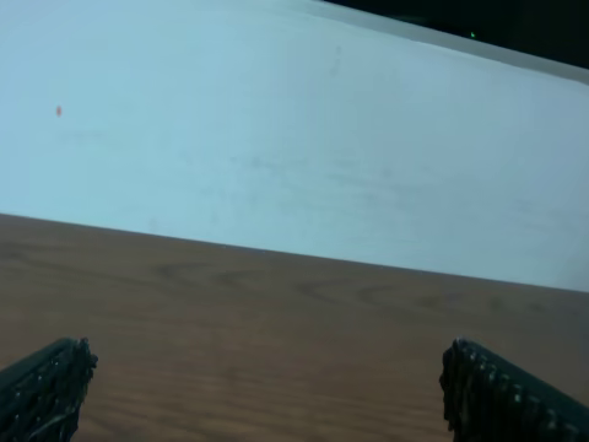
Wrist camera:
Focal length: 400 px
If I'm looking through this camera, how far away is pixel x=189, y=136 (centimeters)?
Roughly 56.1 centimeters

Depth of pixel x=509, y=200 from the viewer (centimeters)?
Roughly 70.7 centimeters

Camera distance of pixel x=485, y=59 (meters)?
Roughly 0.600 meters

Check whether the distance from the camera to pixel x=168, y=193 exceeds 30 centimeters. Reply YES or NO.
YES

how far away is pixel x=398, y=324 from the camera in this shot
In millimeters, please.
Roughly 552 millimeters

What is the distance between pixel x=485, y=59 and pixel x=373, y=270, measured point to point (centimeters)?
Roughly 36.2 centimeters

